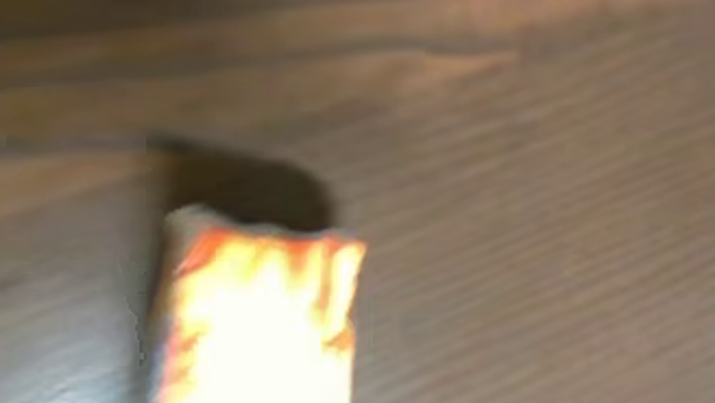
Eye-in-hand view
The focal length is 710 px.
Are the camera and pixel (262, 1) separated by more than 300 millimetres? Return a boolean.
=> False
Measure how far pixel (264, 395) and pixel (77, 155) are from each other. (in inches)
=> Roughly 3.0 inches.
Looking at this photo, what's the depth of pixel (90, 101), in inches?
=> Roughly 7.0 inches.
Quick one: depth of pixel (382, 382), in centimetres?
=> Roughly 21.0 centimetres.
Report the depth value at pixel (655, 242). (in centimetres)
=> Roughly 24.5 centimetres.
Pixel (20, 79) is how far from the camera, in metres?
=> Roughly 0.170 metres.
